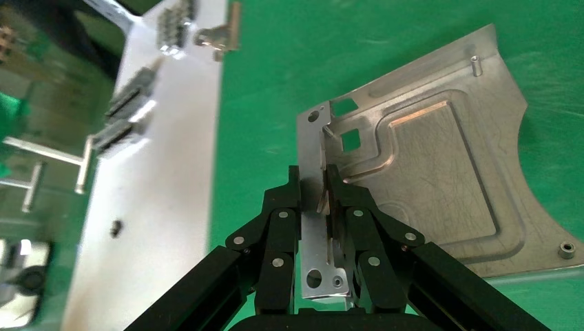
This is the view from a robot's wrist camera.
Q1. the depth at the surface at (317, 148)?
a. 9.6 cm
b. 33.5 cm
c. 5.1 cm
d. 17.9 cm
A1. d

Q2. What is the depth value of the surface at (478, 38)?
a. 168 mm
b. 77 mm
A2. a

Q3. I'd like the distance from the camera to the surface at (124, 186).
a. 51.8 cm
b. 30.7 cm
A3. a

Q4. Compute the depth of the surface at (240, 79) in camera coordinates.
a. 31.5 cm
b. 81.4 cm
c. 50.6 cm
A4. a

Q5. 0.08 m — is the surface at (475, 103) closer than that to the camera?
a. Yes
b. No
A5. b

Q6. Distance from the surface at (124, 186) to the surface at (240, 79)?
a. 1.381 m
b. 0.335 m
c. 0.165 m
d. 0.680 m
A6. b

